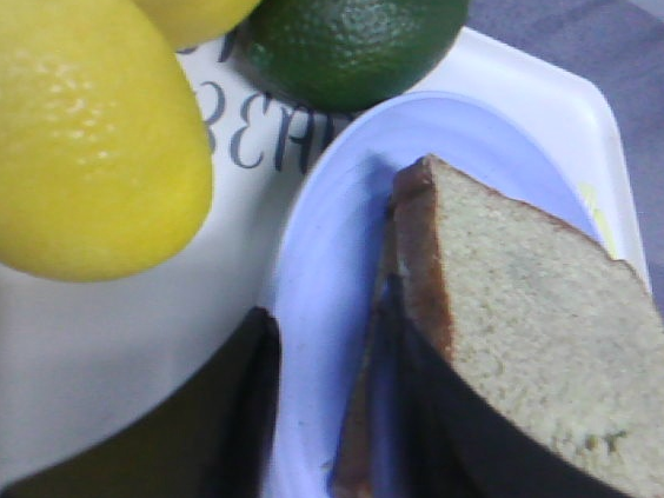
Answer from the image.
1. Could you estimate how far the spot at [161, 413] is from the camera? Roughly is fine.
I'd say 8 centimeters.
2. Check whether the spot at [504, 93] lies at a greater depth than the spot at [403, 263].
yep
3. Please tell me the depth of the spot at [325, 106] as seen from the camera. Roughly is fine.
Approximately 20 centimeters.
